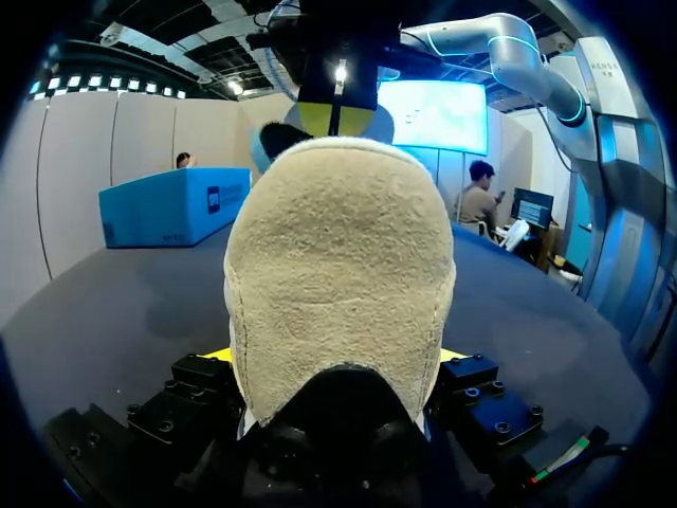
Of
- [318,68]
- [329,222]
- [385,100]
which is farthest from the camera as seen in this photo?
[385,100]

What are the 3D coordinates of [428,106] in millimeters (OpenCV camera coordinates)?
(780, -1294, 1450)

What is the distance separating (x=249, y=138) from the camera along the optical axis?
224.1cm

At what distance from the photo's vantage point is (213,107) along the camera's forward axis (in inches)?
73.80

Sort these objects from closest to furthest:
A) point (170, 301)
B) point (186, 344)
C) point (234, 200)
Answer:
point (186, 344)
point (170, 301)
point (234, 200)

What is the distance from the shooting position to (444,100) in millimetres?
1351

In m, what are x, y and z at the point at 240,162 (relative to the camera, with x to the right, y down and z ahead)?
(-1.161, -1.171, 2.349)

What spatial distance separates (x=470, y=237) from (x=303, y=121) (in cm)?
50.0

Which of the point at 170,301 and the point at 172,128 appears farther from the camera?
the point at 172,128

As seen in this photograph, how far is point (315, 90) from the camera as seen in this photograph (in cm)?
9.7

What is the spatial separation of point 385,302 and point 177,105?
2877 millimetres

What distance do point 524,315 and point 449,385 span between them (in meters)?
0.200

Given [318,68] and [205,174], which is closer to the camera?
[318,68]

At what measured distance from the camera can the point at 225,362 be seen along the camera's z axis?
7.2 centimetres

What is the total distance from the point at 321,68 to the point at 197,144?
8.826ft

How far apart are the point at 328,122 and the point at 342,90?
0.022m

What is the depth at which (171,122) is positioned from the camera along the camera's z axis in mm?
1586

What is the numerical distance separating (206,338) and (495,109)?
291.8 cm

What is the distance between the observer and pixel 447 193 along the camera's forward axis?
6.535 feet

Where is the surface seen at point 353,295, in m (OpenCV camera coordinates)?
(0.004, 0.009, 0.054)

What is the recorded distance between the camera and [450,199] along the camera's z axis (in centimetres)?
199.8

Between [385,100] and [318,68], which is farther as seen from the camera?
[385,100]

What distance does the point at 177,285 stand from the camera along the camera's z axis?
21.7 cm
